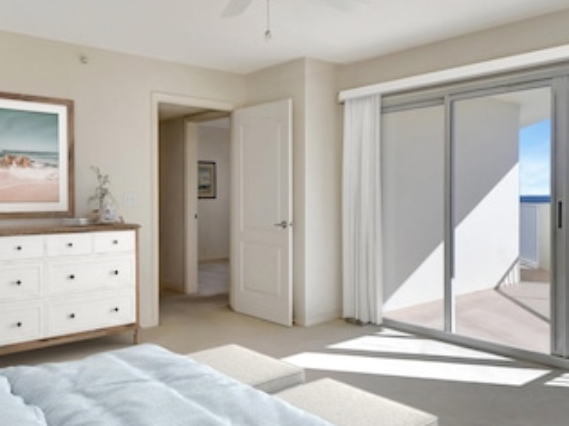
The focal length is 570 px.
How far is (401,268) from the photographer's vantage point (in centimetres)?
571

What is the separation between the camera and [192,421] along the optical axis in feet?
5.40

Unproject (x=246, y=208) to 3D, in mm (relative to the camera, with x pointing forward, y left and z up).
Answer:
(6118, 394, 27)

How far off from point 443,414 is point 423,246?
9.22 ft

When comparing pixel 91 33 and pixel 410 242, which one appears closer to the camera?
pixel 91 33

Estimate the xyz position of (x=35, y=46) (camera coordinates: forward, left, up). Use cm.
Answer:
(483, 198, 131)

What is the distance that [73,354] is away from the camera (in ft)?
15.0

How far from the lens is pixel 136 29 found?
4.63 metres

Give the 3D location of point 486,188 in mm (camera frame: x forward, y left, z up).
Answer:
(5407, -1939, 219)

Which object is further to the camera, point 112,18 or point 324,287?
point 324,287

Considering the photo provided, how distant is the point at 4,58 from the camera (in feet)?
15.4

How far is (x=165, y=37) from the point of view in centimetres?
482

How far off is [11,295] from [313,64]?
3.34 metres

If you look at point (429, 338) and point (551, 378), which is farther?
point (429, 338)

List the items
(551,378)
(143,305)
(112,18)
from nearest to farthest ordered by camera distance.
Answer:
(551,378) < (112,18) < (143,305)

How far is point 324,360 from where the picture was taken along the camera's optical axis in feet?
13.9

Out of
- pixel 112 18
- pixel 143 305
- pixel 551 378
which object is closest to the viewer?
pixel 551 378

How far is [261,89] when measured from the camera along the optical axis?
6.04m

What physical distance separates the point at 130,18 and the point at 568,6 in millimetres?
3074

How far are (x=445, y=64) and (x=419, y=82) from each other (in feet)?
0.80

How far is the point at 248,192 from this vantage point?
6076 mm

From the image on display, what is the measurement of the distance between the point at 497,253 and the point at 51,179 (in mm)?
4140

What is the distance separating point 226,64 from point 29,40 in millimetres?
1741
